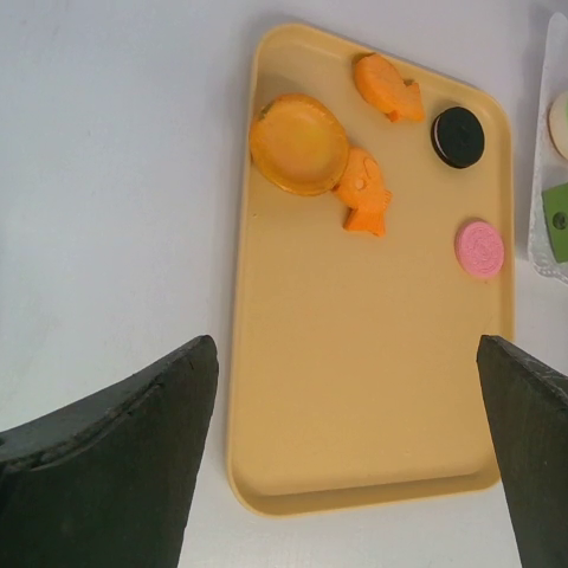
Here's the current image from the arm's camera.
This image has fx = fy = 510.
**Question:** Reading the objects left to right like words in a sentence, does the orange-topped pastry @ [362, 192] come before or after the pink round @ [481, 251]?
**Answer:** before

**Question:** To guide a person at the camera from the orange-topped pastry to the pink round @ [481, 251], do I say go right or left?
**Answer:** right

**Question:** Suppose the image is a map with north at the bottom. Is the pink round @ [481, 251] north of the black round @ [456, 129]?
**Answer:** yes

